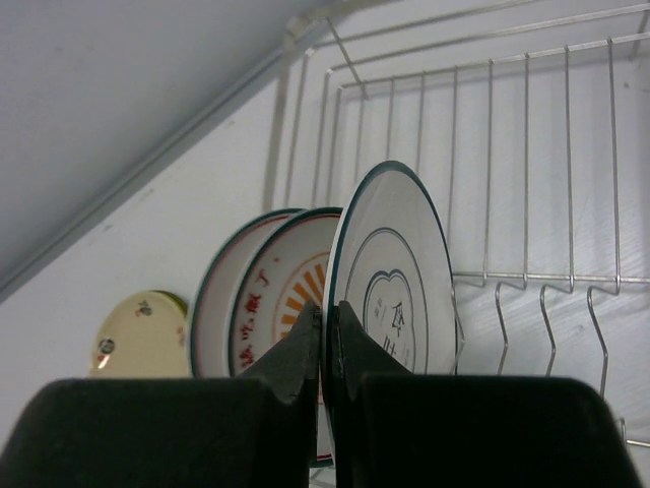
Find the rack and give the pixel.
<528, 184>
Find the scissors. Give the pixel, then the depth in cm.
I can't tell, because I don't see any scissors.
